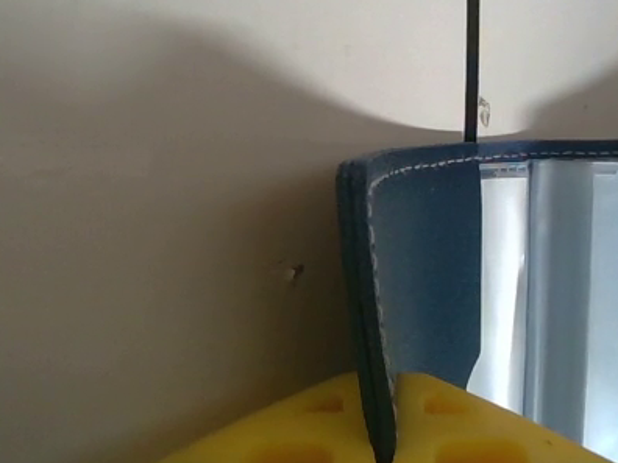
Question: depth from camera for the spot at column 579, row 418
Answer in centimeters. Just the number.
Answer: 13.2

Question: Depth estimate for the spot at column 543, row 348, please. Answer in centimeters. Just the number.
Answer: 13.2

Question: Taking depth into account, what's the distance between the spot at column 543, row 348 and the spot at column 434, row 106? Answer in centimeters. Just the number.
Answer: 6.1

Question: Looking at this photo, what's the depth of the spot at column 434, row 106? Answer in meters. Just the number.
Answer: 0.108

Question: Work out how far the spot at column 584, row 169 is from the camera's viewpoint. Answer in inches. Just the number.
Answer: 5.0

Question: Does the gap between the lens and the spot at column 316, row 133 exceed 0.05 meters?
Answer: yes

